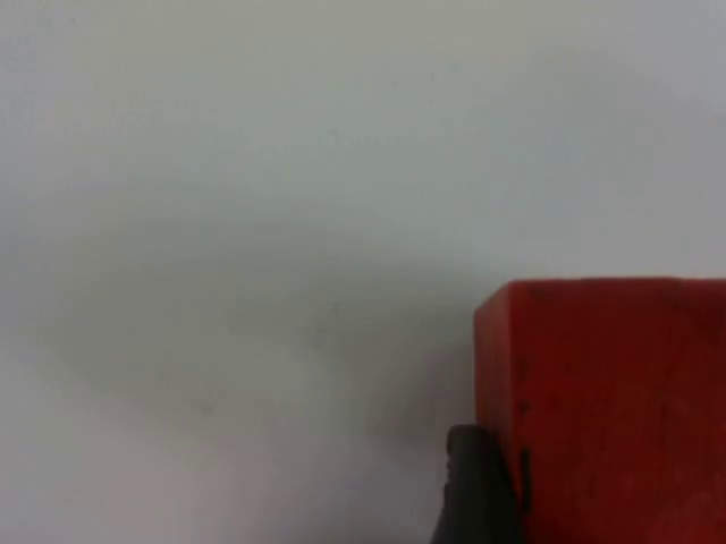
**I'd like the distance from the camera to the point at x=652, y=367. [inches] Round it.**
around 4 inches

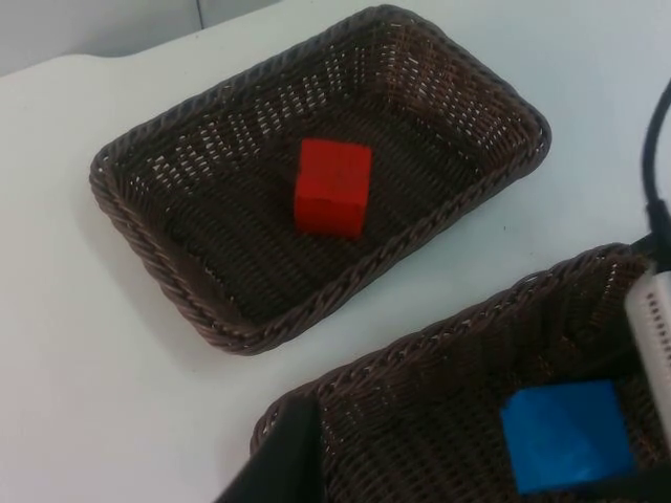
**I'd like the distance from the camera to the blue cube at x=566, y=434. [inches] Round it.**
around 14 inches

